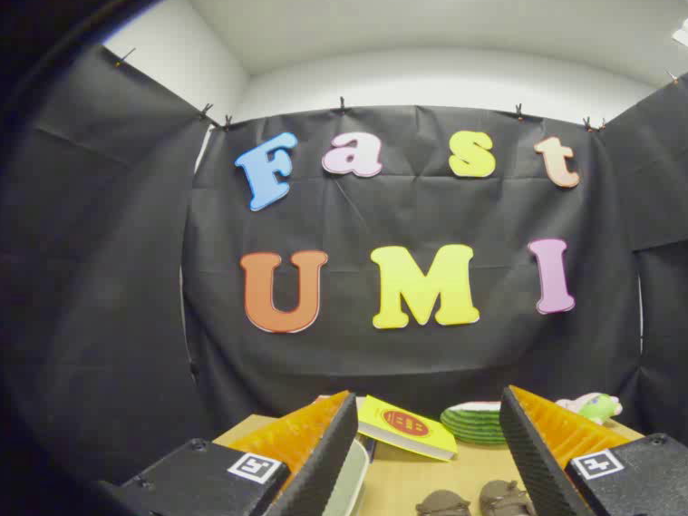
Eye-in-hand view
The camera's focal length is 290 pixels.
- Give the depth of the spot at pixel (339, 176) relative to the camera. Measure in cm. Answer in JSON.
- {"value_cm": 107.1}
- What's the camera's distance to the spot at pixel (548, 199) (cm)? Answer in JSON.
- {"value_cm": 86.1}
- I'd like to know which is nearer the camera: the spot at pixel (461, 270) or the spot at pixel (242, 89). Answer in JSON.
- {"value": "spot at pixel (461, 270)"}
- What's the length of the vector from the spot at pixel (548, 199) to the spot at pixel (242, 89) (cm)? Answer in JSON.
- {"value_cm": 185.8}
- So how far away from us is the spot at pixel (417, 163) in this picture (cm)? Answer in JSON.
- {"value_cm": 102.2}
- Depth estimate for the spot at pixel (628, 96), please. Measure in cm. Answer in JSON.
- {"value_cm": 86.5}
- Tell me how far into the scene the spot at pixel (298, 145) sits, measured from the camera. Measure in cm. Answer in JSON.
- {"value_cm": 115.3}
